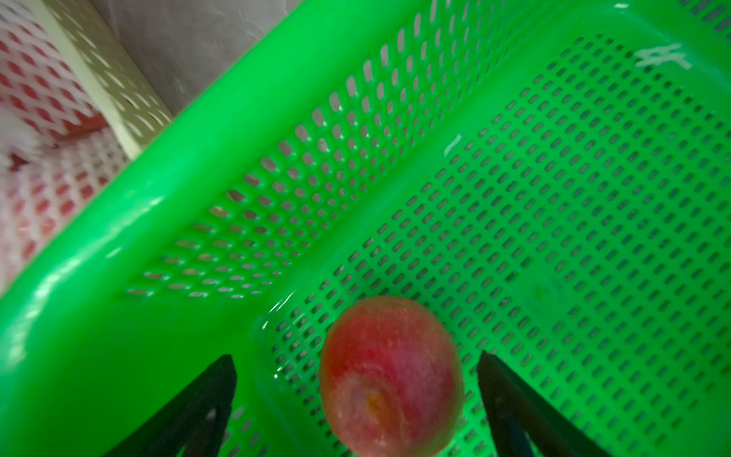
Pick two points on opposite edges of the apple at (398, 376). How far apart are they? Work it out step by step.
Physical span ≈ 6.0 cm
Opposite edges: (320, 376), (462, 376)
Apparent span = 462 - 320 = 142 px
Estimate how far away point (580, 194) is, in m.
0.147
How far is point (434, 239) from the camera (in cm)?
15.1
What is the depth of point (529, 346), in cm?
13.9
